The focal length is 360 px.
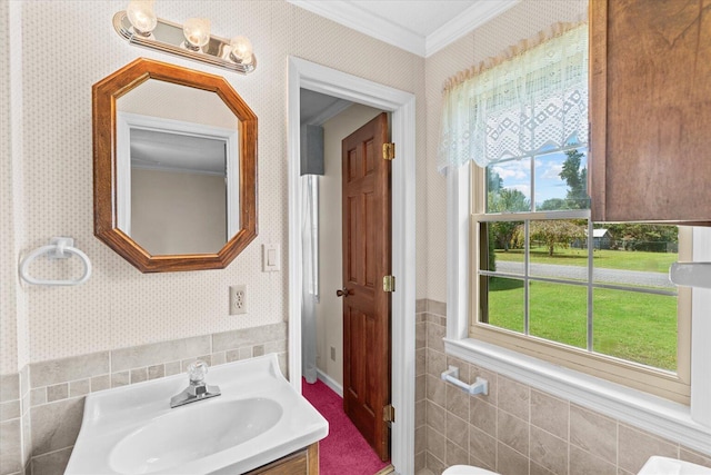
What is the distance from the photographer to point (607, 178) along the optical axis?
17.2 inches

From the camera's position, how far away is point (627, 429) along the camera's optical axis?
4.05 feet

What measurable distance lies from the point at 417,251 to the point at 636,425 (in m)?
1.15

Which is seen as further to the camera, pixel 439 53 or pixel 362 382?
pixel 362 382

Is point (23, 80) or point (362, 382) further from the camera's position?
point (362, 382)

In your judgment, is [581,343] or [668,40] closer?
[668,40]

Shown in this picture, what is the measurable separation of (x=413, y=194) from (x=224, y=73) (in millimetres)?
1099

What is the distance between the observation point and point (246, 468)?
0.97m

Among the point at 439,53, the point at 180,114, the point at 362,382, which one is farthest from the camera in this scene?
the point at 362,382

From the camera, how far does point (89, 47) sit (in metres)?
1.17

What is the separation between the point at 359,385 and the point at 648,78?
2.36 meters

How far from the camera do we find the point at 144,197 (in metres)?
1.26

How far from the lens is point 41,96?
1.10 meters

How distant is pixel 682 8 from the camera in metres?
0.38

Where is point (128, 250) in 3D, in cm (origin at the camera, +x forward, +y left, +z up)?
(121, 77, -5)

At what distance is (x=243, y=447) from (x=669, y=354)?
1.45 m

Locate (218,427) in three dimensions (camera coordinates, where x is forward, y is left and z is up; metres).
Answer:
(1.26, 0.49, -0.67)

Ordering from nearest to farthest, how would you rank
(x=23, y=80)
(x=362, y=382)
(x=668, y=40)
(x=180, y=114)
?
(x=668, y=40) < (x=23, y=80) < (x=180, y=114) < (x=362, y=382)

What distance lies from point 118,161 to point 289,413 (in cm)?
103

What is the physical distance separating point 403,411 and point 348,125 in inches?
78.8

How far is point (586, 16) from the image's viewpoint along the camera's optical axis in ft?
4.17

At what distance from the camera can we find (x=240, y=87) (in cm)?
144

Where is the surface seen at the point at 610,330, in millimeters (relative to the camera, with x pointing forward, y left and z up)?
(1390, -998, -365)
